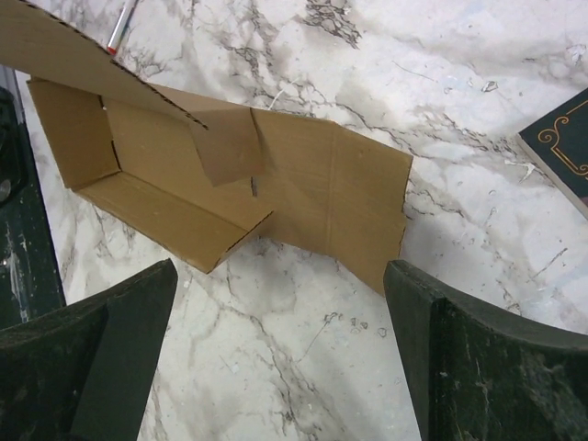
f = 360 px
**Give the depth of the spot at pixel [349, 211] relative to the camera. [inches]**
7.7 inches

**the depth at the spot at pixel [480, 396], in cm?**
7.5 centimeters

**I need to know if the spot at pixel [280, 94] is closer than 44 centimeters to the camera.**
yes

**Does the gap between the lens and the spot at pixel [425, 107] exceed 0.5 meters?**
no

